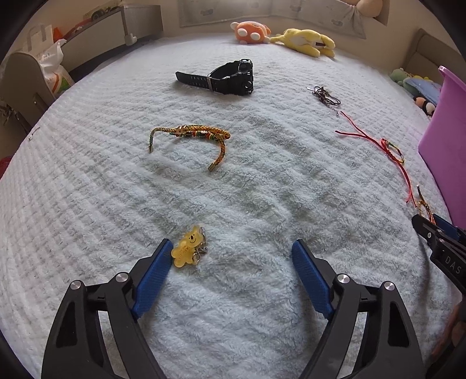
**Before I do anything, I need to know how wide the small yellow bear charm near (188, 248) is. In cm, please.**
Maybe 1.5 cm.

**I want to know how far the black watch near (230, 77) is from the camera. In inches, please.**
The black watch near (230, 77) sits about 7.6 in away.

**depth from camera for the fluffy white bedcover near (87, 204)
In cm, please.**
Close to 12.1 cm.

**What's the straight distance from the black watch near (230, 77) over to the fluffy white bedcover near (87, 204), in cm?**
Roughly 21.6 cm in a straight line.

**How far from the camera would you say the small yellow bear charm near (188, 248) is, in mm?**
That's 102 mm.

